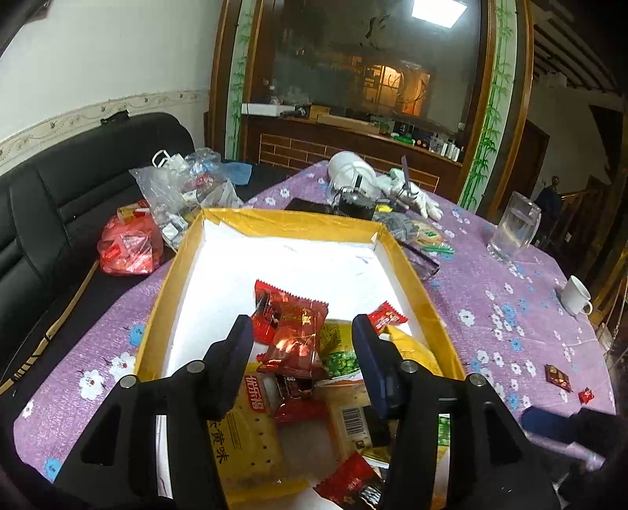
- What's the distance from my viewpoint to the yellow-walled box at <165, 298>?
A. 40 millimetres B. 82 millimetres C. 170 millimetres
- C
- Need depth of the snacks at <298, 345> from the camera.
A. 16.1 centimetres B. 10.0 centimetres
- A
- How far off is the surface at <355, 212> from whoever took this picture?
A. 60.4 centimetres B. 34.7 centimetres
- B
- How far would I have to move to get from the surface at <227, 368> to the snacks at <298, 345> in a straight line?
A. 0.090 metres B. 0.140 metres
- A
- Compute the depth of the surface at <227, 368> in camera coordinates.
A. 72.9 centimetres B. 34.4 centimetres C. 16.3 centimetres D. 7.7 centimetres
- D
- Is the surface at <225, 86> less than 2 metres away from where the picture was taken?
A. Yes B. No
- A
